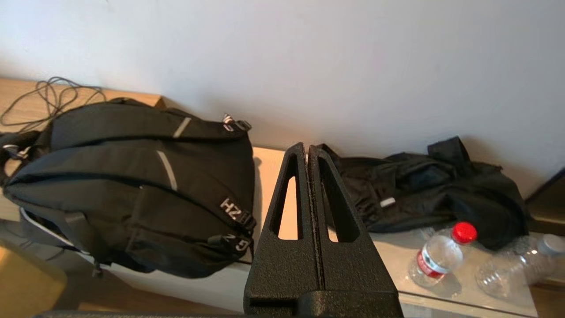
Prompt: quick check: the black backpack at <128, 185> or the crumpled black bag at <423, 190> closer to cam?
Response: black backpack

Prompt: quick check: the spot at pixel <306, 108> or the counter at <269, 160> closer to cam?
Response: spot at pixel <306, 108>

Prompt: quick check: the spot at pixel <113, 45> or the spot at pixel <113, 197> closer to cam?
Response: spot at pixel <113, 197>

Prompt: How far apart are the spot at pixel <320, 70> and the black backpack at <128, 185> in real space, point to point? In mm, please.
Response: 433

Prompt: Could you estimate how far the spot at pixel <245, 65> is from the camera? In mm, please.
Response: 640

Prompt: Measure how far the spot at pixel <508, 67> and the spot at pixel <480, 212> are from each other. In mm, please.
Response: 279

